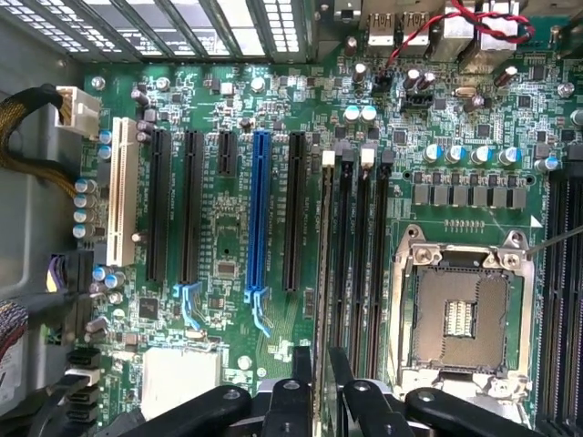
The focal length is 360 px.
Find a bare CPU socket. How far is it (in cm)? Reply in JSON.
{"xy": [460, 314], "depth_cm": 20.1}
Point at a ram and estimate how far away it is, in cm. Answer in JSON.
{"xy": [325, 256], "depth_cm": 20.6}
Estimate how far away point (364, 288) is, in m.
0.205
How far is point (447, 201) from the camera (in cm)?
19.8
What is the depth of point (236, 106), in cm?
21.4
